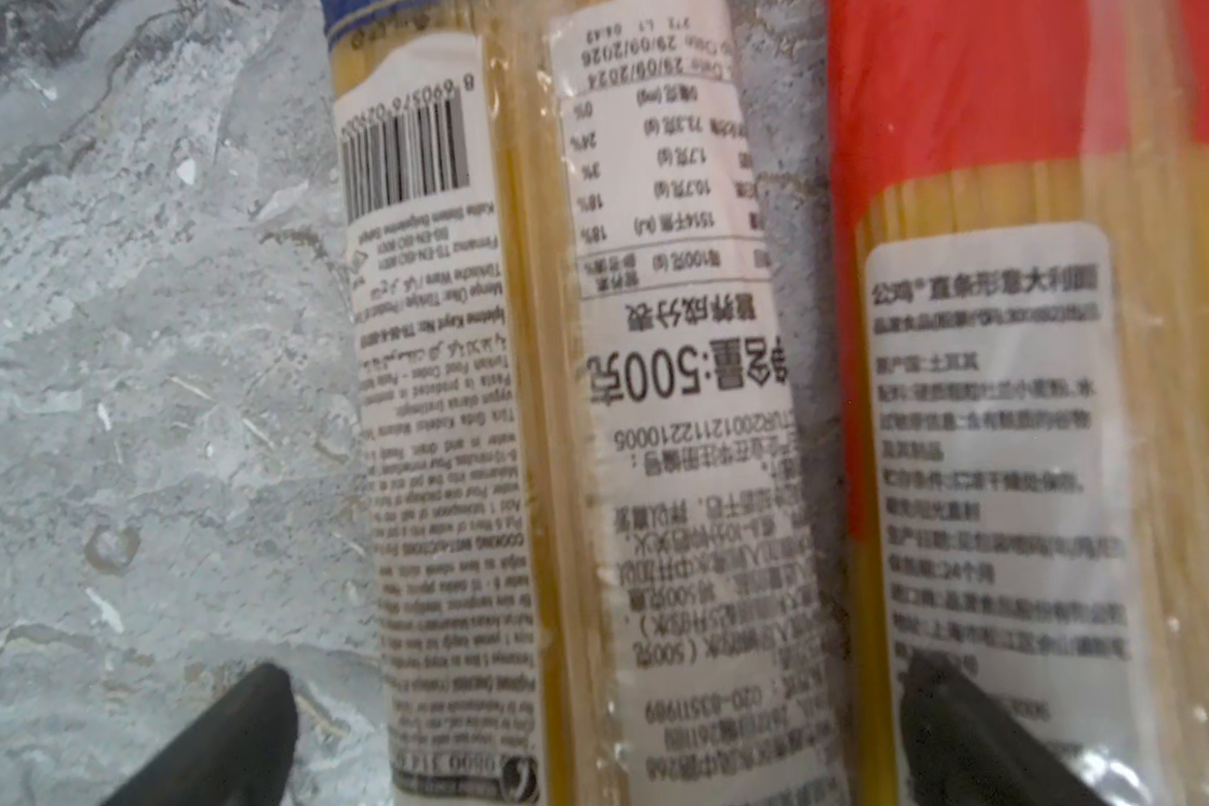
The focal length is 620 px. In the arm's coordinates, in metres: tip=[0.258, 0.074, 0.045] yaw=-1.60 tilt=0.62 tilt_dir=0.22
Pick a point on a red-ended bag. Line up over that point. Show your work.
Red-ended bag: pixel (1095, 84)
Going straight down, the gripper lands at: (590, 681)
Error right in the image ≈ 0.080 m
Error up in the image ≈ 0.087 m
Image right, in the arm's axes = (cos(yaw), sin(yaw)) = (cos(-1.60), sin(-1.60)) = (-0.029, -1.000)
Image up, in the arm's axes = (-sin(yaw), cos(yaw)) = (1.000, -0.029)
Move = error right × image right + error up × image up = 0.080 × (-0.029, -1.000) + 0.087 × (1.000, -0.029) = (0.085, -0.083) m
Target = tip + move = (0.258, 0.074) + (0.085, -0.083) = (0.343, -0.009) m
Distance to move = √(0.085² + (-0.083)²) = 0.119 m
Lined up before the move (within 0.02 m)? 0.119 ≥ 0.02, so no
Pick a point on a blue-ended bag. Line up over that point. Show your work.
Blue-ended bag: pixel (563, 373)
Going straight down, the gripper lands at: (590, 681)
Error right in the image ≈ -0.004 m
Error up in the image ≈ 0.047 m
Image right, in the arm's axes = (cos(yaw), sin(yaw)) = (cos(-1.60), sin(-1.60)) = (-0.029, -1.000)
Image up, in the arm's axes = (-sin(yaw), cos(yaw)) = (1.000, -0.029)
Move = error right × image right + error up × image up = -0.004 × (-0.029, -1.000) + 0.047 × (1.000, -0.029) = (0.047, 0.003) m
Target = tip + move = (0.258, 0.074) + (0.047, 0.003) = (0.305, 0.077) m
Distance to move = √(0.047² + 0.003²) = 0.047 m
Lined up before the move (within 0.02 m)? 0.047 ≥ 0.02, so no
